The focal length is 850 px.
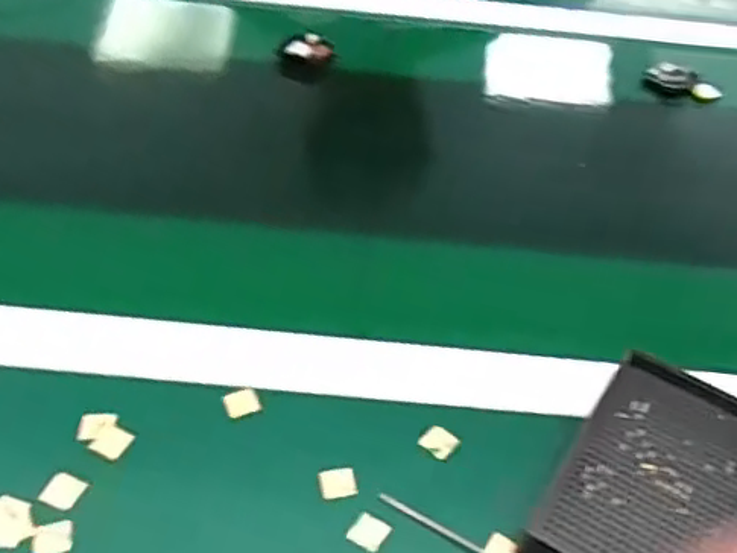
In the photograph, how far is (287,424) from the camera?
0.450m

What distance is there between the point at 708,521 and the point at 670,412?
0.063m

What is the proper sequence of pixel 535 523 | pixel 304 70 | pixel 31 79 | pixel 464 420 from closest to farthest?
1. pixel 535 523
2. pixel 464 420
3. pixel 304 70
4. pixel 31 79

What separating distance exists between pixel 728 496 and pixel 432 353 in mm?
171

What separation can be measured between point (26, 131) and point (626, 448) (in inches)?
37.88

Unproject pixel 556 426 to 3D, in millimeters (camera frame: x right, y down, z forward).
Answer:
(99, 78, 441)

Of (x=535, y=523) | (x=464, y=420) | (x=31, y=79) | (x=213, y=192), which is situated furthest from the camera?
(x=213, y=192)

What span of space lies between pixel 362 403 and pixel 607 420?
131mm

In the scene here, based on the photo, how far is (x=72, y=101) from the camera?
3.747 feet

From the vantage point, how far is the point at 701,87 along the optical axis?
72.3cm

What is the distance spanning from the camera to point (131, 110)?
118.5 centimetres

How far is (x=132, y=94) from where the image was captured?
117.1cm

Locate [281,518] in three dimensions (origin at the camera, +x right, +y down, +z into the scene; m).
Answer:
(-0.042, 0.117, 0.409)

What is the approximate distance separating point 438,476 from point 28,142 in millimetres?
915

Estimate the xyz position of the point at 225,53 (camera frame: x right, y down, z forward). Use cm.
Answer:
(-19.8, -30.9, 118.2)

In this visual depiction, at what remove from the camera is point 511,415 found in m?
0.452

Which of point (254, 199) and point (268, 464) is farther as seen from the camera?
point (254, 199)

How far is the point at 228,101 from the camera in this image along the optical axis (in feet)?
4.006

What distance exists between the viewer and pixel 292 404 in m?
0.459

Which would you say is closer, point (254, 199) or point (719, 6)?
point (719, 6)

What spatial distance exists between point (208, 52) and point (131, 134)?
16.2cm

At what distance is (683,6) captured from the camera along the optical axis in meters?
0.859
